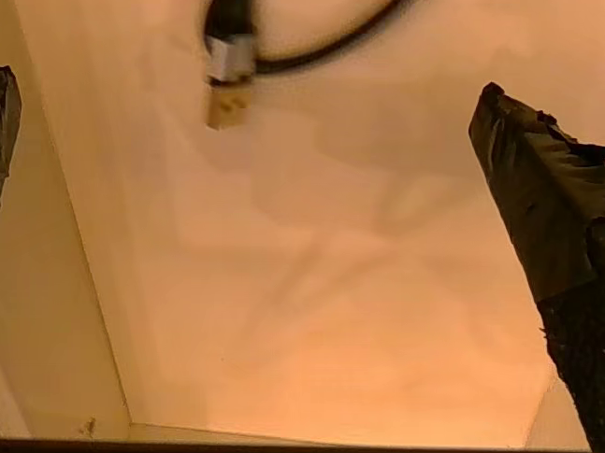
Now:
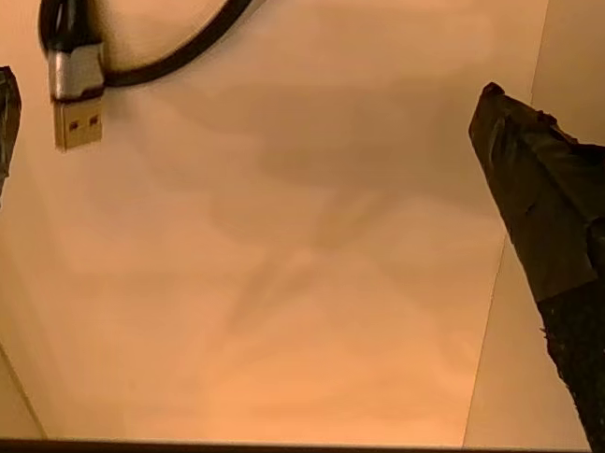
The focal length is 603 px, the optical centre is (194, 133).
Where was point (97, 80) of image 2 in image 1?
[250, 67]
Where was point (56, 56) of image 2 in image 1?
[215, 44]
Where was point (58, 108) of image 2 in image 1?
[214, 90]
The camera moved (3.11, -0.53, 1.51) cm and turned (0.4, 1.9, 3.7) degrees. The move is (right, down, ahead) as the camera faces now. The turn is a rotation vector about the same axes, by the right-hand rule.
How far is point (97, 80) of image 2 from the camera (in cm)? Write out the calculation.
In image 1: (250, 67)
Lens distortion: small
Corrected for the turn = (250, 67) rotated by (-0.4, -1.9, -3.7) degrees = (226, 69)
Disparity in x = 226 - 97 = 129 px
Pixels from centre = 226 - 194 = 32 px
Depth = (focal length · move right - pixels from centre · move ahead) / disparity = (603 · 3.11 - 32 · 1.51) / 129 = (1875.33 - 48.32) / 129 = 1827.01 / 129 = 14.2 cm
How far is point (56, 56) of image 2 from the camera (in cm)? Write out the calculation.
In image 1: (215, 44)
Lens distortion: small
Corrected for the turn = (215, 44) rotated by (-0.4, -1.9, -3.7) degrees = (189, 48)
Disparity in x = 189 - 56 = 133 px
Pixels from centre = 189 - 194 = -5 px
Depth = (focal length · move right - pixels from centre · move ahead) / disparity = (603 · 3.11 - (-5) · 1.51) / 133 = (1875.33 - (-7.55)) / 133 = 1882.88 / 133 = 14.2 cm
